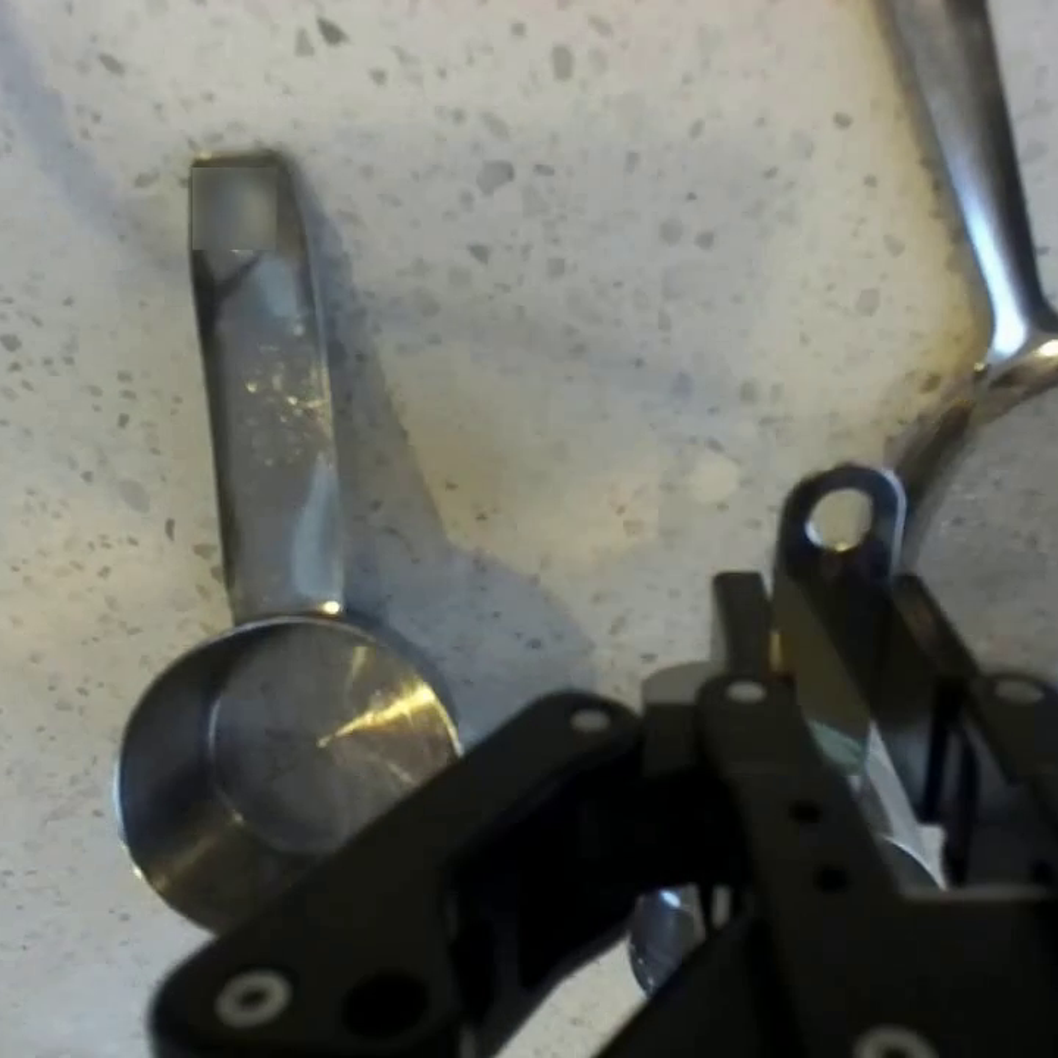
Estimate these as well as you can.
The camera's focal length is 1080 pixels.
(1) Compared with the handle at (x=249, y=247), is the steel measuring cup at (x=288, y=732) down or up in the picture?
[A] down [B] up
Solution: A
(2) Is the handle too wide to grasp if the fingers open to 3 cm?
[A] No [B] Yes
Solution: A
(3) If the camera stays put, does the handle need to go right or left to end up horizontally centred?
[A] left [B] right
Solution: B
